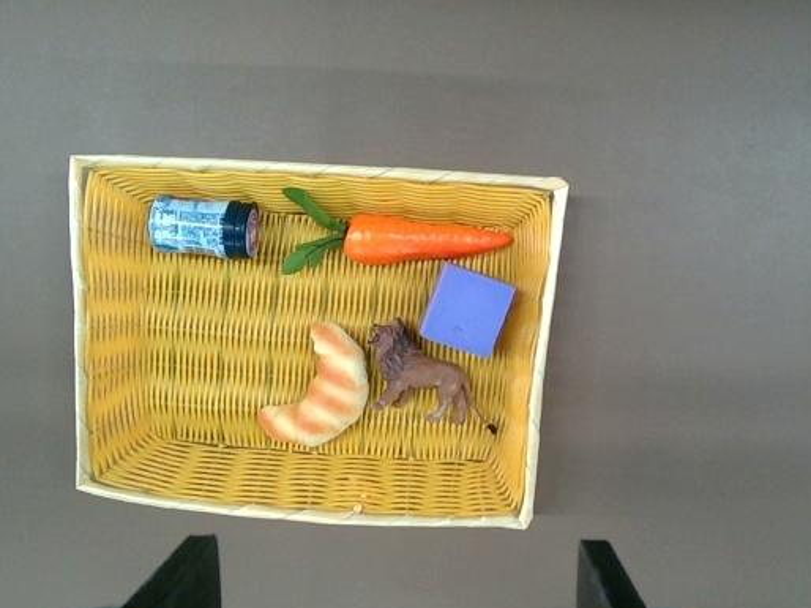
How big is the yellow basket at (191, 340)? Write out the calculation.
Physical size ≈ 38.3 cm
Edge pixels: (76, 331), (544, 354)
Apparent size = √((544 - 76)² + (354 - 331)²) = 469 px
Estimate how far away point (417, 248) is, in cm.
51.7
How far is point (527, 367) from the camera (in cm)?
50.9
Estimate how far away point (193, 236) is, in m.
0.494
